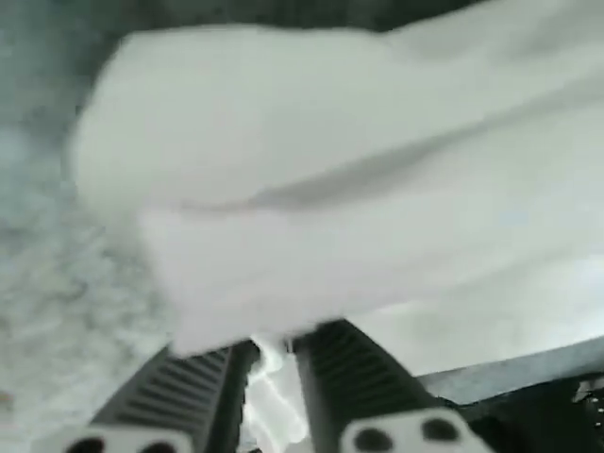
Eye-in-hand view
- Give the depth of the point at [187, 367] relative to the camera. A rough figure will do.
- Approx. 9 cm
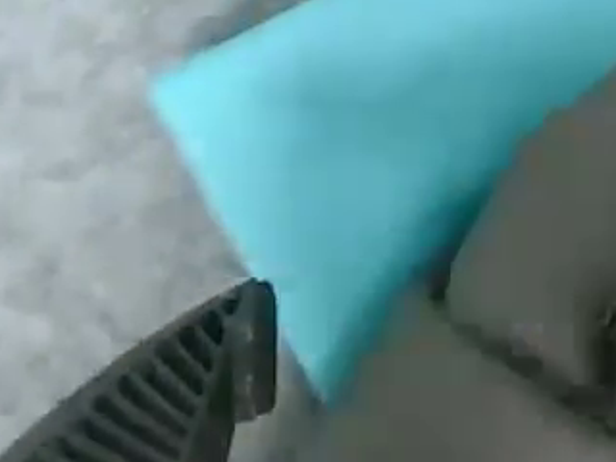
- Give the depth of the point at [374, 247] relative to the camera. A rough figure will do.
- Approx. 17 cm
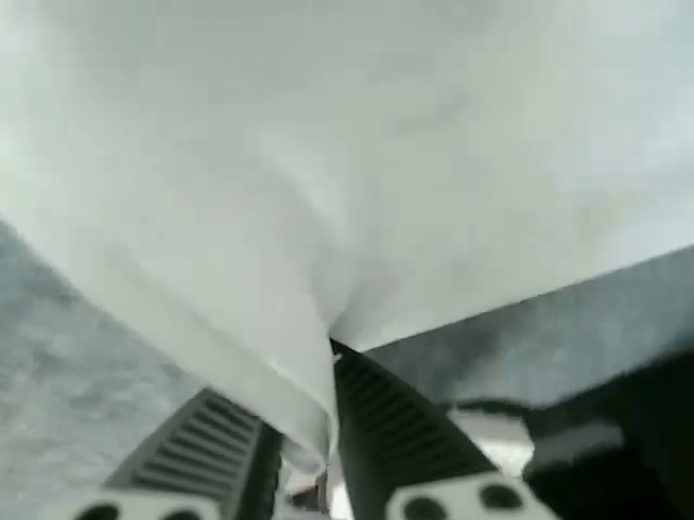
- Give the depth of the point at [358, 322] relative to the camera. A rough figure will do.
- Approx. 18 cm
